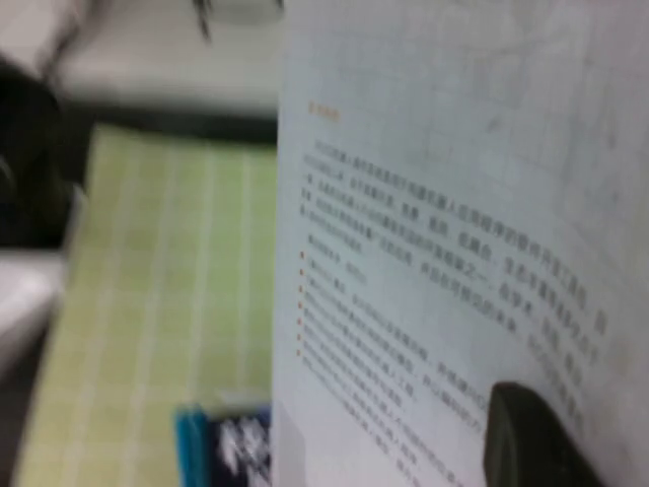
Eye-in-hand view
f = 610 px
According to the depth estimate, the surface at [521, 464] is 8.1 centimetres from the camera.
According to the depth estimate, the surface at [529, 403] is 9.9 centimetres from the camera.
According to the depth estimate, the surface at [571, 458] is 8.3 centimetres from the camera.
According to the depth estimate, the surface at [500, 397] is 10.6 centimetres from the camera.
